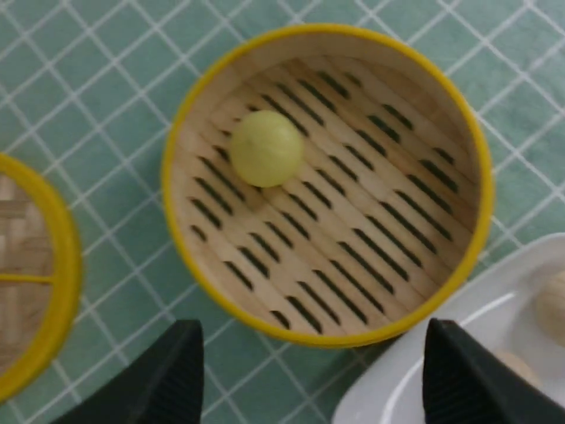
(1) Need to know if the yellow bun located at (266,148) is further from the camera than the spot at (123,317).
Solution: no
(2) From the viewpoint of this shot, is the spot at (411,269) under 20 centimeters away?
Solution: no
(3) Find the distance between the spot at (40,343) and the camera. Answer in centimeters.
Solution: Around 42.4 centimeters.
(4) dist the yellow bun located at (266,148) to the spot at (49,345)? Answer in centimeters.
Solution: Approximately 23.6 centimeters.
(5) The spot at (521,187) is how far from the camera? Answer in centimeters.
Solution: About 40.0 centimeters.
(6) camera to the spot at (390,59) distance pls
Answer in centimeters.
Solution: Roughly 36.9 centimeters.
